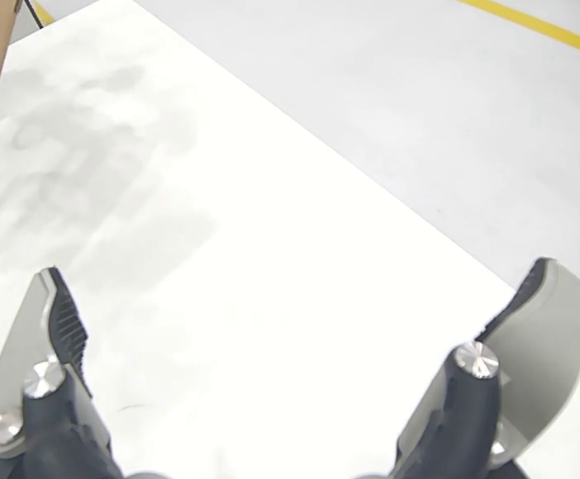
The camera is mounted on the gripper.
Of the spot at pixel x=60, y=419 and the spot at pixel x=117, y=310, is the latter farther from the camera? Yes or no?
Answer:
yes
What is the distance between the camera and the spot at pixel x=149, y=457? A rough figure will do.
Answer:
28 centimeters
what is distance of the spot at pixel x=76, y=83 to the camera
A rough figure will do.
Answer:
53 centimeters
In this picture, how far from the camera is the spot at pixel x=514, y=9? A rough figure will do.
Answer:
156 centimeters
